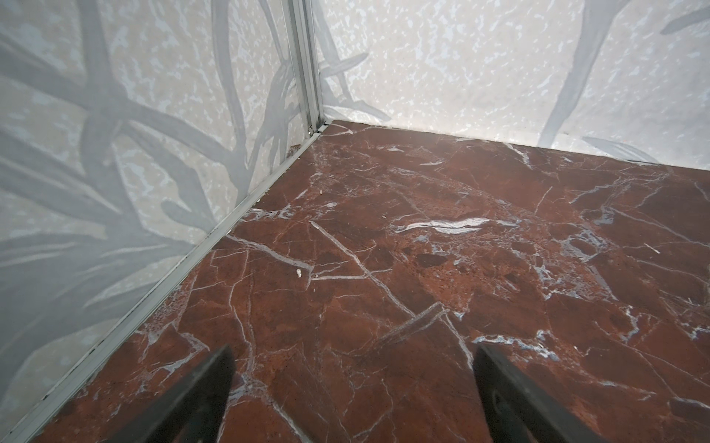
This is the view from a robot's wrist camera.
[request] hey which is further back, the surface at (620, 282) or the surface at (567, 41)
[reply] the surface at (567, 41)
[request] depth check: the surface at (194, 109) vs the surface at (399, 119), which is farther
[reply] the surface at (399, 119)
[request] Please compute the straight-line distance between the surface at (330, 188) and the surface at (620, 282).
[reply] approximately 28.6 centimetres
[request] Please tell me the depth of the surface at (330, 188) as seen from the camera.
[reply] approximately 31.1 centimetres
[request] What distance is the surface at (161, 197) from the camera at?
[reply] approximately 27.1 centimetres
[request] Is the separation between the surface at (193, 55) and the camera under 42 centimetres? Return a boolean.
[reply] true
